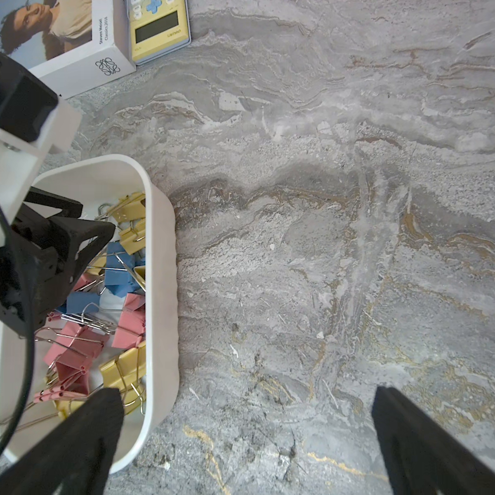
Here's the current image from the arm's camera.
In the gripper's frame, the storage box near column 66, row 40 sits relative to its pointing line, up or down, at 5.8 inches up.
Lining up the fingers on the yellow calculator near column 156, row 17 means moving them 4.7 inches left and 6.7 inches up.
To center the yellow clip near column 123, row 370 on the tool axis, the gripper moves 4.8 inches left and 5.1 inches down.
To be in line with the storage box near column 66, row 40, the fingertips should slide 9.2 inches left.
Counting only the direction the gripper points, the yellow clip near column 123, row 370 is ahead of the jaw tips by 4.8 inches.
